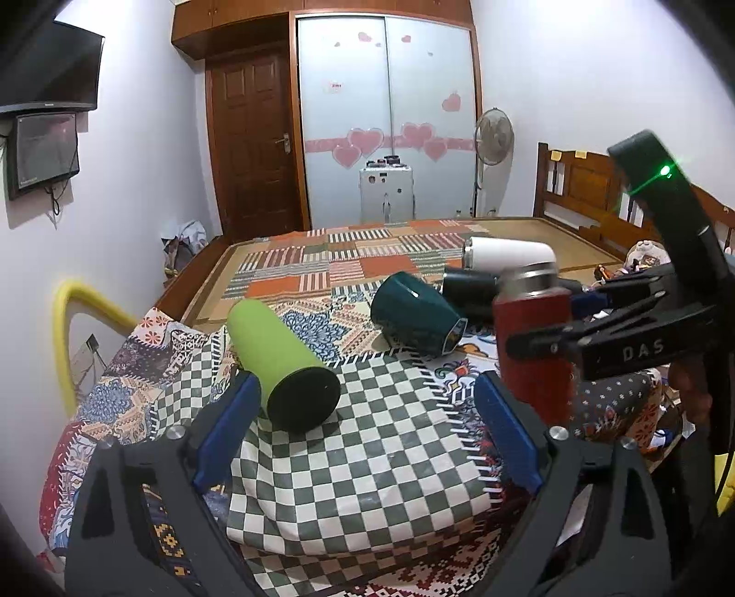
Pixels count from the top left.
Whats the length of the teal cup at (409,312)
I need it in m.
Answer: ~0.099 m
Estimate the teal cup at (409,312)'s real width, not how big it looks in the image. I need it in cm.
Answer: ~6.7 cm
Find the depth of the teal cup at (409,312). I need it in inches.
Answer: ~10.8 in
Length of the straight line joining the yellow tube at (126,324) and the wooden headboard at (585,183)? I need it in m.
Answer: ~2.436 m
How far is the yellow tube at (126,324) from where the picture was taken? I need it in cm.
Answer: ~95.7 cm
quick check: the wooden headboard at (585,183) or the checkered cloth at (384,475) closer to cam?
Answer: The checkered cloth
